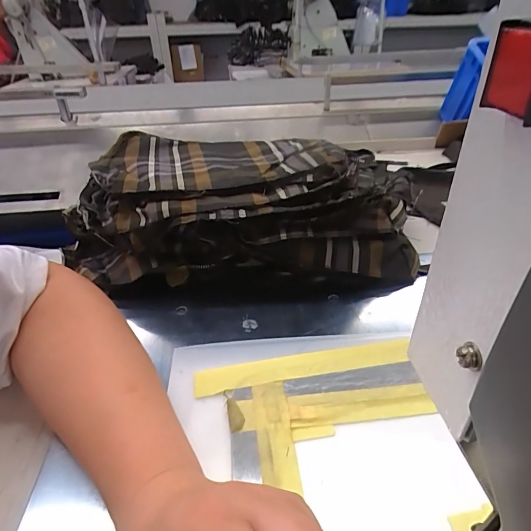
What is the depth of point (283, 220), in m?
0.373
